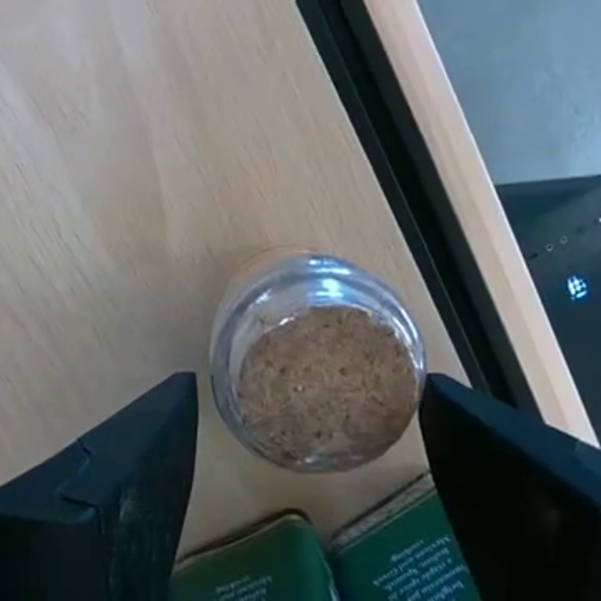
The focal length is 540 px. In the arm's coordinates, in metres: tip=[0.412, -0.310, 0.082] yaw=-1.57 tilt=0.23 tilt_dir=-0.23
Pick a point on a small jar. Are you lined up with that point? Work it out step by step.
Small jar: at (314, 341)
Where the gripper would land: (312, 394)
Error right in the image ≈ -0.003 m
Error up in the image ≈ 0.014 m
Image right, in the arm's axes = (cos(yaw), sin(yaw)) = (cos(-1.57), sin(-1.57)) = (0.001, -1.000)
Image up, in the arm's axes = (-sin(yaw), cos(yaw)) = (1.000, 0.001)
Move = error right × image right + error up × image up = -0.003 × (0.001, -1.000) + 0.014 × (1.000, 0.001) = (0.014, 0.003) m
Goal = tip + move = (0.412, -0.310) + (0.014, 0.003) = (0.426, -0.307) m
Distance to move = √(0.014² + 0.003²) = 0.014 m
Lined up (within 0.02 m)? 0.014 < 0.02, so yes
